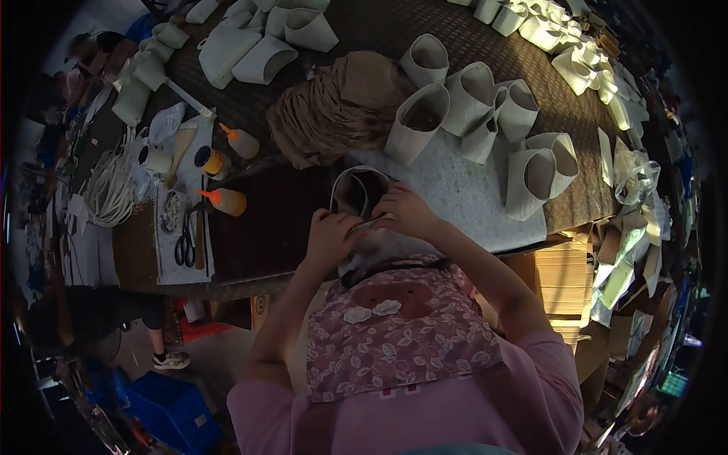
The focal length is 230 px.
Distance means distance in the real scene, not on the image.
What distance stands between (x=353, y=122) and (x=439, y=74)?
0.264 metres

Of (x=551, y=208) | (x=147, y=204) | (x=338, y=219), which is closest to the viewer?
(x=338, y=219)

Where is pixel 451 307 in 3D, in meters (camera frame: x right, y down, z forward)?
(0.115, 0.090, 0.264)

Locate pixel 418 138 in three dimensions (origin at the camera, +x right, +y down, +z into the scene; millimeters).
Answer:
(131, -212, 471)

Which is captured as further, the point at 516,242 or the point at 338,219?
the point at 516,242

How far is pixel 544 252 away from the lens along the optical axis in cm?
78.7

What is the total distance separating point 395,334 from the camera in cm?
23.1

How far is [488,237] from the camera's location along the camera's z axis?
1.906ft

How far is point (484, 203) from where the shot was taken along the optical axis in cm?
58.7

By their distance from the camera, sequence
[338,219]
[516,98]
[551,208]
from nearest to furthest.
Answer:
[338,219] < [516,98] < [551,208]

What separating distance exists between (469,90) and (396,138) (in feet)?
1.094

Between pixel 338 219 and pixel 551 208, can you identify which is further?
pixel 551 208

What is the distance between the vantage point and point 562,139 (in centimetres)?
49.3

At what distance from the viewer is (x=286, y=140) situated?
566 millimetres

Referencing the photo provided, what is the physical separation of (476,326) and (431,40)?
2.401 feet

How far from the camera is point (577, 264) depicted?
67.1 centimetres

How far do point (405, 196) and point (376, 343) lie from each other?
0.268 metres

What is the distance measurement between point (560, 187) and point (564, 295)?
1.902ft

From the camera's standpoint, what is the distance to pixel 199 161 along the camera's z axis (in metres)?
0.517

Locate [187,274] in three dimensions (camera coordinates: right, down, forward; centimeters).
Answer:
(-57.5, 13.2, 62.1)

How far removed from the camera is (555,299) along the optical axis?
0.747 m

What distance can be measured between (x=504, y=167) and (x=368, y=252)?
0.489 metres
